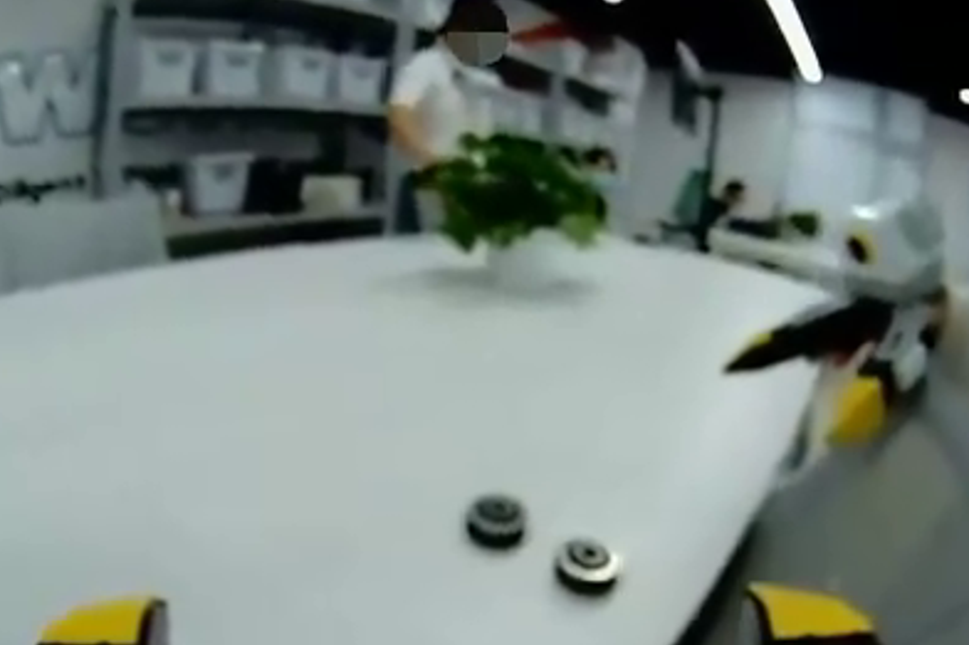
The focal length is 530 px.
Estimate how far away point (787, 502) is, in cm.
34.8
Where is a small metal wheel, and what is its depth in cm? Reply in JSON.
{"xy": [584, 567], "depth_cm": 30.0}
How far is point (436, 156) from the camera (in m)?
1.73
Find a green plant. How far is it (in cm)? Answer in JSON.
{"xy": [507, 189], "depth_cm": 92.2}
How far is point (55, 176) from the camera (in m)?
1.94
